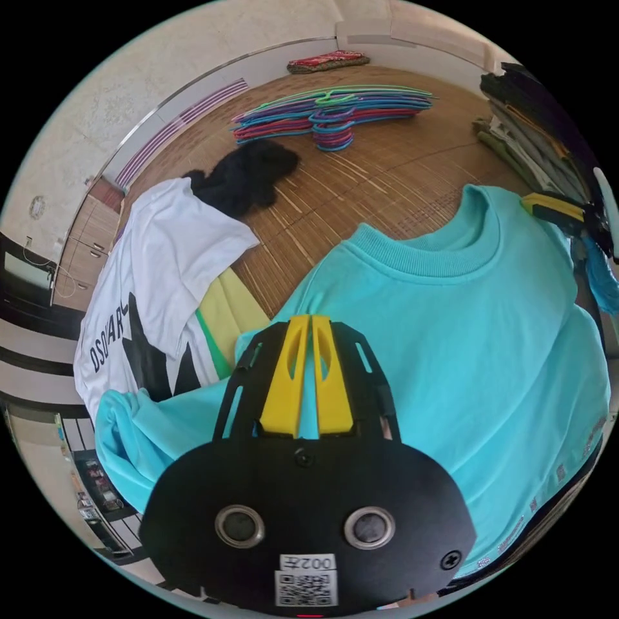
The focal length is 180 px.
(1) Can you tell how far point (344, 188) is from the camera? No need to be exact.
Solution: 26cm
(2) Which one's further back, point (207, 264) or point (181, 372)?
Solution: point (207, 264)
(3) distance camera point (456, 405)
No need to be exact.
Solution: 15cm
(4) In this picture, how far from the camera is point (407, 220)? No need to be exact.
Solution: 22cm
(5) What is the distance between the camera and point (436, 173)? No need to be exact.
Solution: 23cm
